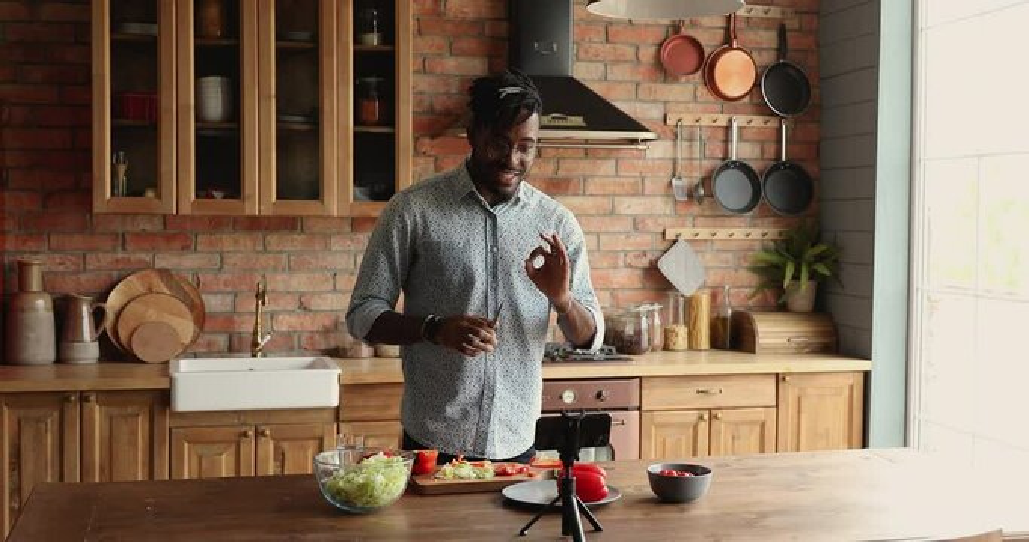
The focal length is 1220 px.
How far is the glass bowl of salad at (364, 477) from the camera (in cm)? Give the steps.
Opposite edges: (314, 474), (411, 474)
Real size: about 19.2 cm
Apparent size = 411 - 314 = 97 px
Distance from the camera = focal length * real size / apparent size = 1220 * 19.2 / 97 = 241.5 cm
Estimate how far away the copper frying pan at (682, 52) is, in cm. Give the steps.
Opposite edges: (666, 37), (696, 73)
Real size: about 19.4 cm
Apparent size = sqrt((696 - 666)^2 + (73 - 37)^2) = 47 px
Distance from the camera = focal length * real size / apparent size = 1220 * 19.4 / 47 = 503.6 cm
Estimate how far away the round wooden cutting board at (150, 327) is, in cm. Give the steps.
Opposite edges: (112, 330), (199, 330)
Real size: about 32.6 cm
Apparent size = 199 - 112 = 87 px
Distance from the camera = focal length * real size / apparent size = 1220 * 32.6 / 87 = 457.1 cm
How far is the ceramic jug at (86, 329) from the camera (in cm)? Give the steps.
Opposite edges: (86, 295), (80, 364)
Real size: about 25.4 cm
Apparent size = sqrt((86 - 80)^2 + (364 - 295)^2) = 69 px
Distance from the camera = focal length * real size / apparent size = 1220 * 25.4 / 69 = 449.1 cm
